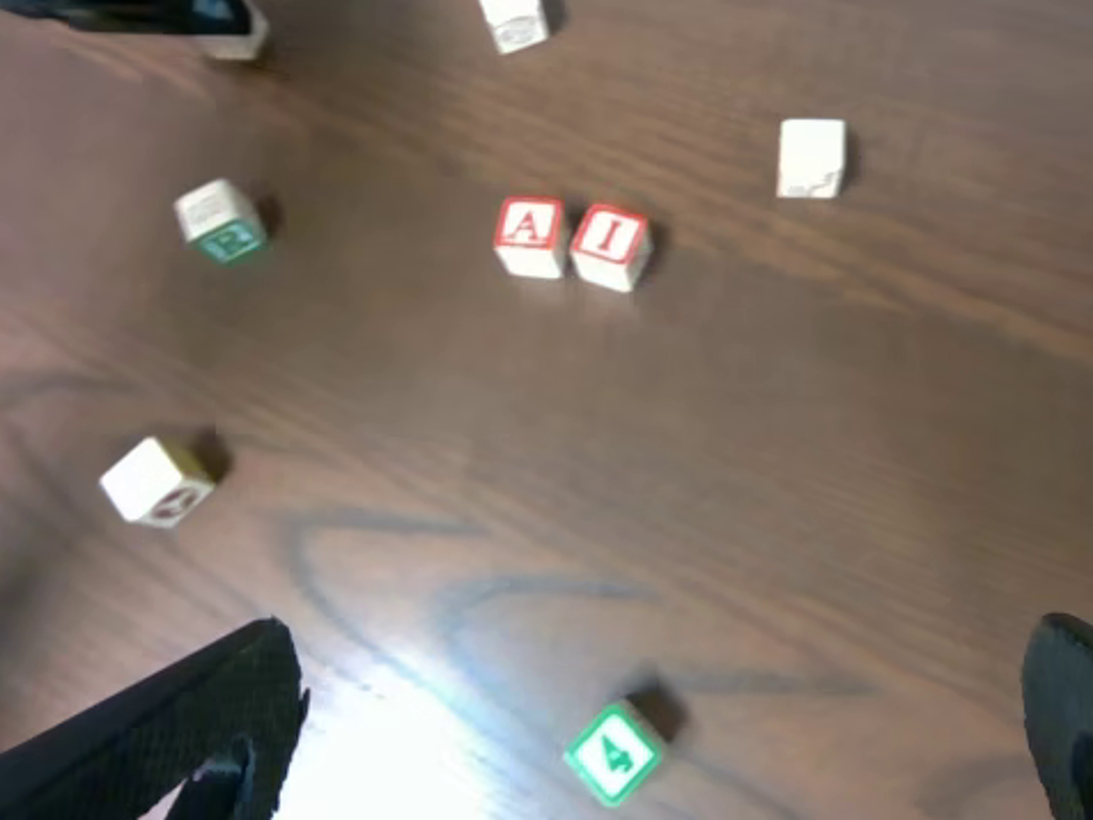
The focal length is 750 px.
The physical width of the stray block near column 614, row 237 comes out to 1.5 in.
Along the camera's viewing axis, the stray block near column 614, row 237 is 14.8 in out.
